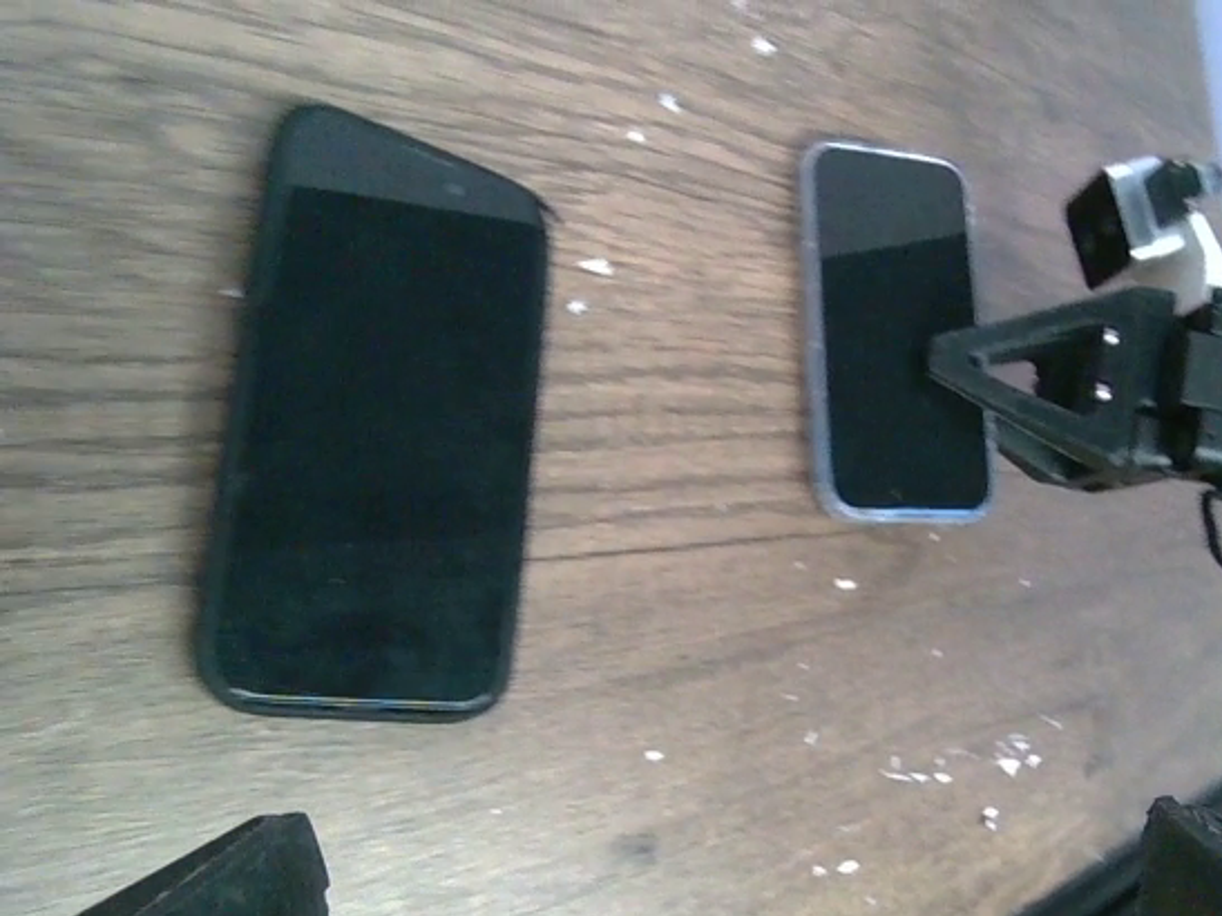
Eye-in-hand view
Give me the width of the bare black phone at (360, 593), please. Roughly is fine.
Best guess: 7 cm.
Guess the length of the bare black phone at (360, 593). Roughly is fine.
15 cm or so.
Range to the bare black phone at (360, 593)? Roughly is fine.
21 cm or so.
